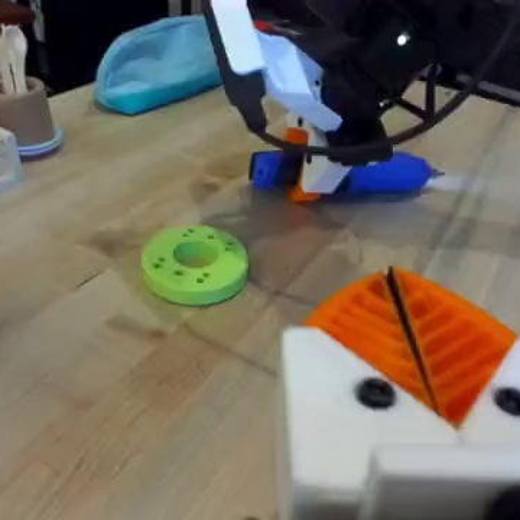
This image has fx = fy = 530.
Query: What's the distance to the blue pouch at x=159, y=67 from the camera position? Use inches. A rough figure will do.
Result: 28
Query: Check whether the lime-green disc at x=194, y=257 measures more than 8 inches from side to side. True or false?
Result: false
Query: What's farther from the viewpoint: the lime-green disc at x=194, y=257 or the beige cup at x=20, y=110?
Result: beige cup
